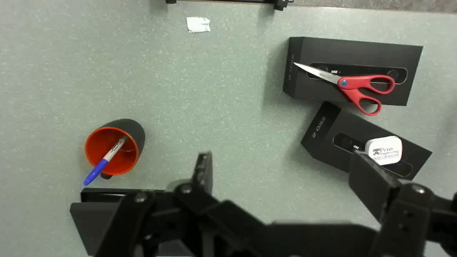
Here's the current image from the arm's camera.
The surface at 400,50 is 75mm above the tabletop.
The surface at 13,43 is 0mm above the tabletop.
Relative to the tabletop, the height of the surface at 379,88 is 75mm.
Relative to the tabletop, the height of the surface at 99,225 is 57mm.
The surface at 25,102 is 0mm above the tabletop.
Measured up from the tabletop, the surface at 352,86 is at 80mm.
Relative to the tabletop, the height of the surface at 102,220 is 60mm.
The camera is 507mm above the tabletop.
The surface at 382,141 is 89mm above the tabletop.
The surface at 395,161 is 96mm above the tabletop.
